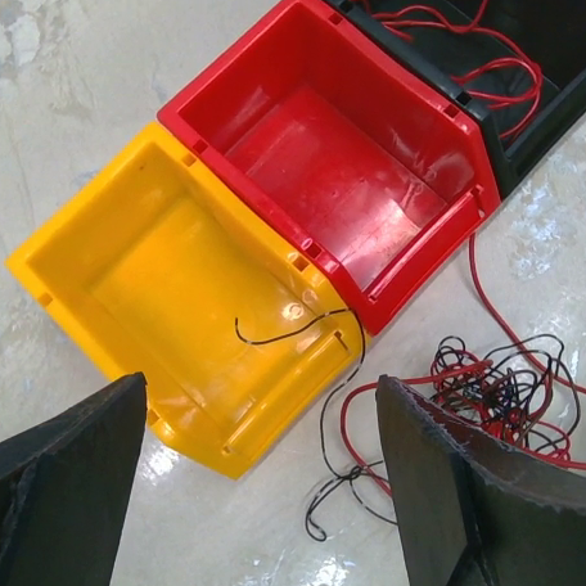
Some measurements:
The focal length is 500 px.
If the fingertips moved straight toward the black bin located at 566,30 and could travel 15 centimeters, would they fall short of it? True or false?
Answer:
True
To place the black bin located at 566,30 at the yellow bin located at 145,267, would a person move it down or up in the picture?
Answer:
Down
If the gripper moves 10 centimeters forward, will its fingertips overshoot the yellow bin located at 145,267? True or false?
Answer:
False
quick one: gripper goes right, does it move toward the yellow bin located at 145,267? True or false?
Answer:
False
